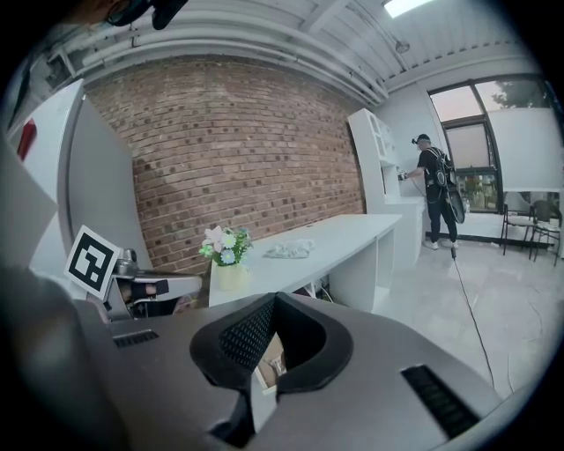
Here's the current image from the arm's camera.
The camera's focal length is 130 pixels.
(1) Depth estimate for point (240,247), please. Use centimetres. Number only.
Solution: 36.7
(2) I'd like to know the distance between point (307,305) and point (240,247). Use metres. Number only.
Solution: 0.311
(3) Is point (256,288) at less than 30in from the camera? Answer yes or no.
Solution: Yes.
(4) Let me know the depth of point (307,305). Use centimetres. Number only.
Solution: 8.7
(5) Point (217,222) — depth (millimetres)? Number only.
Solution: 800
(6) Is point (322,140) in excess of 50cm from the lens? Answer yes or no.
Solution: Yes.
